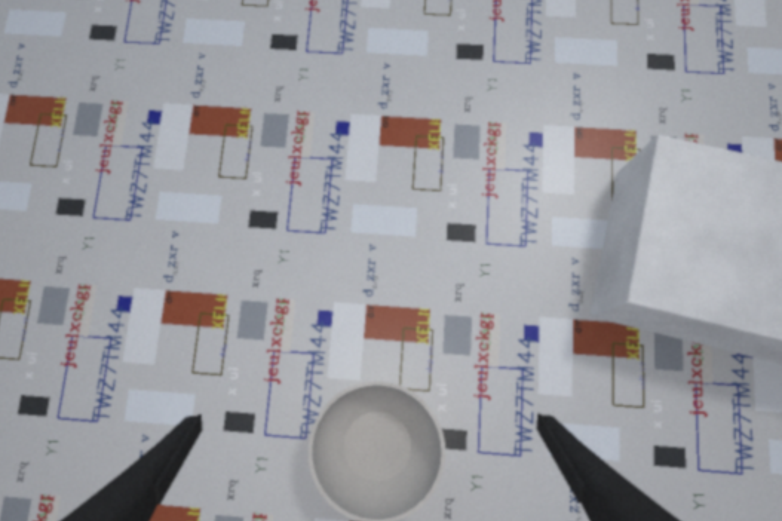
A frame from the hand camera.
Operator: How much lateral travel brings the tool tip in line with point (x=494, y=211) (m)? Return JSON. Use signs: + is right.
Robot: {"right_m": 0.108}
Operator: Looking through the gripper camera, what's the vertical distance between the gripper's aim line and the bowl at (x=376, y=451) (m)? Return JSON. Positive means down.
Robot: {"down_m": 0.178}
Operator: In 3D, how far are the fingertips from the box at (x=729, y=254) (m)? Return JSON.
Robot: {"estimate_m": 0.364}
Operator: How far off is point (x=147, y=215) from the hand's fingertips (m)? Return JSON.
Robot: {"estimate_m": 0.415}
